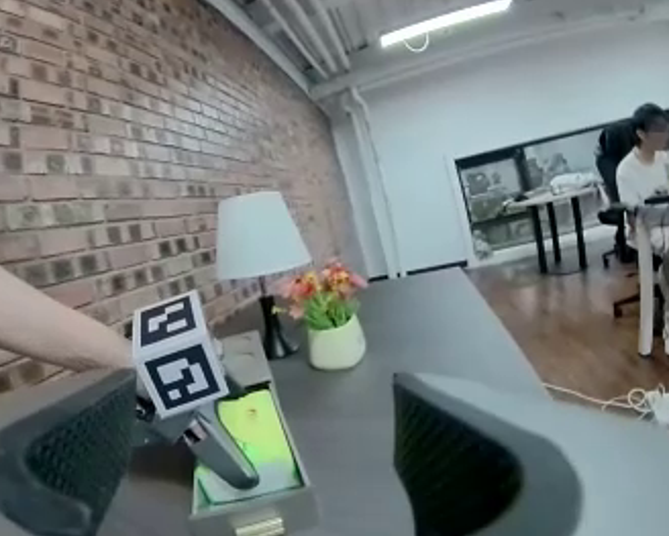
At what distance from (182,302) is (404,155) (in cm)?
369.2

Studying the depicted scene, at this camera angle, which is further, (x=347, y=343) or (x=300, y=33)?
(x=300, y=33)

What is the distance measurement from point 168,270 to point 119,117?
474mm

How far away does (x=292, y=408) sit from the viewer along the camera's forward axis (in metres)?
0.463

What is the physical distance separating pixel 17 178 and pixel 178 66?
84.2cm

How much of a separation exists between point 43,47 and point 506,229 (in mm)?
4260

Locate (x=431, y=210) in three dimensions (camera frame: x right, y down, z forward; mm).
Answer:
(1156, -652, 3636)

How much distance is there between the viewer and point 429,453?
0.244 feet

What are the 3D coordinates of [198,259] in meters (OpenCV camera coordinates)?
(-0.442, -0.021, 0.943)

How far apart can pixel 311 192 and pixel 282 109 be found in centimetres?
67.6

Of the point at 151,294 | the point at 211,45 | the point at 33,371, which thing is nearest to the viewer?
the point at 33,371

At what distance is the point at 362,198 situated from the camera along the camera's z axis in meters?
3.759

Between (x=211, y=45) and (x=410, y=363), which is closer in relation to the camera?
(x=410, y=363)

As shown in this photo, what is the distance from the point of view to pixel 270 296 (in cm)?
67.9

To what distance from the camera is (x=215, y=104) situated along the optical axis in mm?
1175

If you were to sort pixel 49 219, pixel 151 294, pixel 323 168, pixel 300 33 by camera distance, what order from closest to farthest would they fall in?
1. pixel 49 219
2. pixel 151 294
3. pixel 300 33
4. pixel 323 168

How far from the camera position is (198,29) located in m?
1.111

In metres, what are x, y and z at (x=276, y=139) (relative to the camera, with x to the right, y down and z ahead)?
(-0.352, -0.826, 1.841)

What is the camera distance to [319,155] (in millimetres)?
2796

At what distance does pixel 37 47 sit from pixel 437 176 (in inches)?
146.50

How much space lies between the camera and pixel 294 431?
406 millimetres

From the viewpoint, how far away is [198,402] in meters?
0.231
